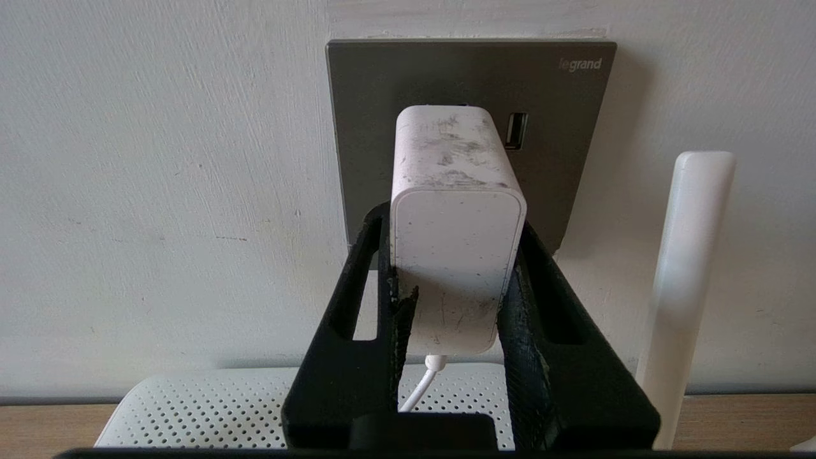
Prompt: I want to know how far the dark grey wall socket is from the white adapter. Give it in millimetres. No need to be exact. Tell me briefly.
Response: 58 millimeters

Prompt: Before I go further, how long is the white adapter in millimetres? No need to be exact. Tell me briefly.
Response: That's around 72 millimeters.

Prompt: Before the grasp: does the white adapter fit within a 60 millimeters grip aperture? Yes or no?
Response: yes

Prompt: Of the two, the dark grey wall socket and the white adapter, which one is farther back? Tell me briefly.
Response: Farther: the dark grey wall socket

